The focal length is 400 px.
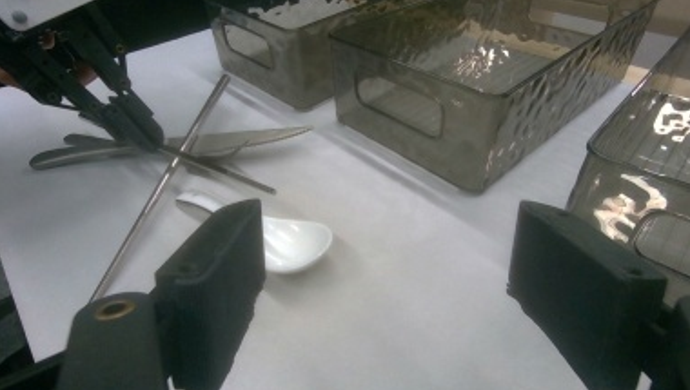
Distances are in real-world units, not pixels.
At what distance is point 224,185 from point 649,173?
255 millimetres

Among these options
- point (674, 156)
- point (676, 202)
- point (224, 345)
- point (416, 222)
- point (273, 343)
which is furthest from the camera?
point (674, 156)

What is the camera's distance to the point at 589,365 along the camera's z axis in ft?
0.241

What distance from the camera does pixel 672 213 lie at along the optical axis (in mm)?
167

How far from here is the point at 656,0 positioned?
335 millimetres

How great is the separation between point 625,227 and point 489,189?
3.88 inches

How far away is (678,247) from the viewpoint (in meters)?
0.224

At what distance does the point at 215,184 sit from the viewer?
0.296 m

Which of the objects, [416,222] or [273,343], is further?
[416,222]

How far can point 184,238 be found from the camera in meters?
0.257

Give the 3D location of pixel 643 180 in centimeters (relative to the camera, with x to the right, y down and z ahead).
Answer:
(12.9, -0.6, 16.7)

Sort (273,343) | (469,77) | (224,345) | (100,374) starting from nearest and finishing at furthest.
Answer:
(100,374)
(224,345)
(273,343)
(469,77)

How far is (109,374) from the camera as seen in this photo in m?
0.049

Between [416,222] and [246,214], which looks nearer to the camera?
[246,214]

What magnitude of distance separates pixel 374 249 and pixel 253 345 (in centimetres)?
8.8

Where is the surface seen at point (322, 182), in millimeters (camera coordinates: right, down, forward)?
(-17, -9, 291)

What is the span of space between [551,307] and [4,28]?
11.13 inches

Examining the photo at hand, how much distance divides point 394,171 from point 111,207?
206 millimetres

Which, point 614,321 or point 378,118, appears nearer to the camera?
point 614,321

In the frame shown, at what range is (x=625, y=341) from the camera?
0.222 feet

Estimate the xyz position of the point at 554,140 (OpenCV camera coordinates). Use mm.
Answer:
(169, -44, 314)

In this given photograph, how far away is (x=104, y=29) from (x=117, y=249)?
14.1 centimetres

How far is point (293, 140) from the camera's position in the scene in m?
0.334
